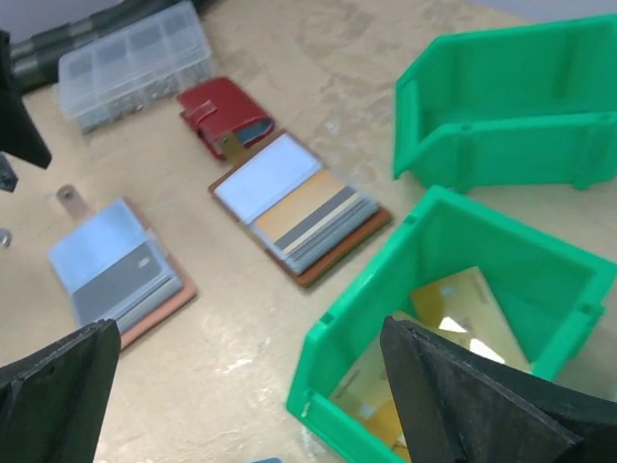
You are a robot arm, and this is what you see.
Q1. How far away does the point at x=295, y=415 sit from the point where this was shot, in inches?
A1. 12.7 inches

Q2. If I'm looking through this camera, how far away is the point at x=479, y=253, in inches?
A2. 14.0 inches

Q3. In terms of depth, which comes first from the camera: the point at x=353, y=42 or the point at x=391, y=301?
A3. the point at x=391, y=301

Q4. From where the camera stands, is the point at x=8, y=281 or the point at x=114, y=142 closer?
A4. the point at x=8, y=281

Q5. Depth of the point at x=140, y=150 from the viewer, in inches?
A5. 21.9 inches

